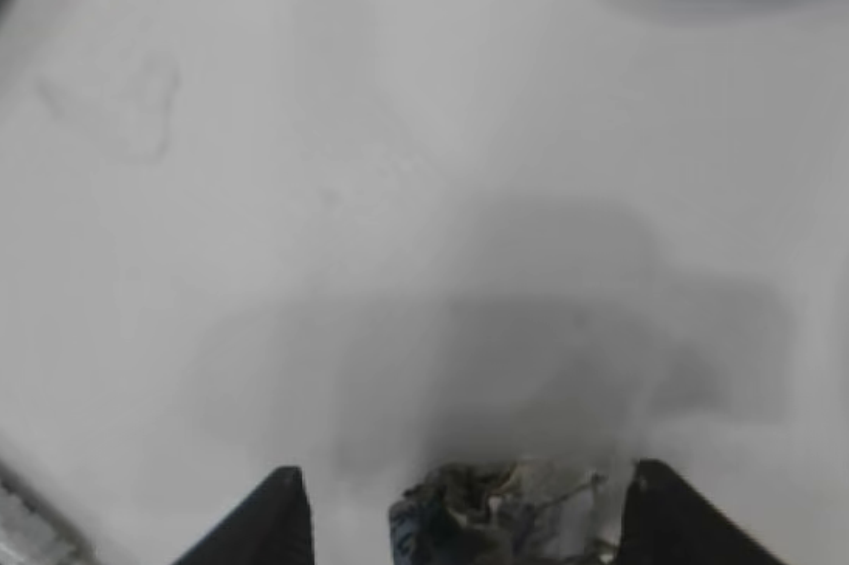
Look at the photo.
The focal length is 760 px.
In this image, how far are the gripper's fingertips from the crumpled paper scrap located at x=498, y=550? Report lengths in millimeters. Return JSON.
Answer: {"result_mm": 12}
